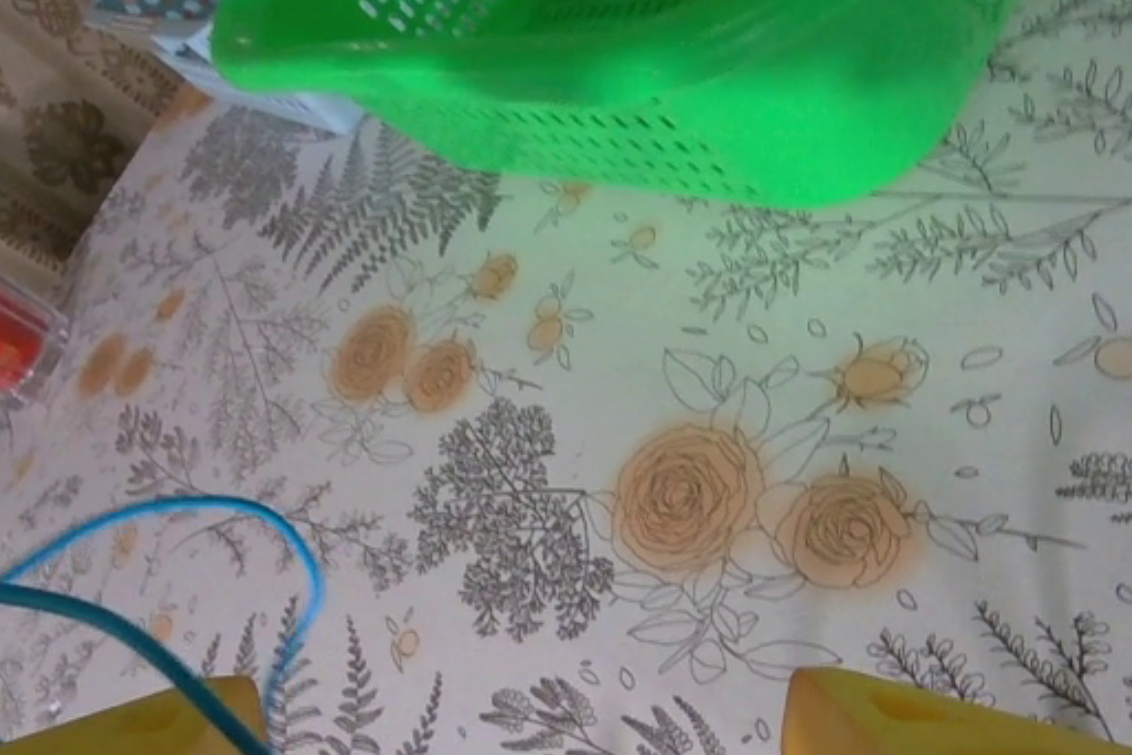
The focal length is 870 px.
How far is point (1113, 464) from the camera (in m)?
0.165
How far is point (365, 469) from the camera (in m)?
0.293
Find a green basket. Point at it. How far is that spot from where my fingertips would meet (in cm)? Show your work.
Where the fingertips would meet: at (524, 716), depth ≈ 9.3 cm
Green basket: at (824, 56), depth ≈ 16.7 cm
Forward = object depth − fingertip depth = 16.7 − 9.3 = 7.4 cm
Right of the fingertips ≈ 5.9 cm
Down from the fingertips ≈ -10.0 cm
Total distance = √(forward² + right² + down²) = √(7.4² + 5.9² + (-10.0)²) = 13.8 cm
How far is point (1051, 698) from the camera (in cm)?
15.4
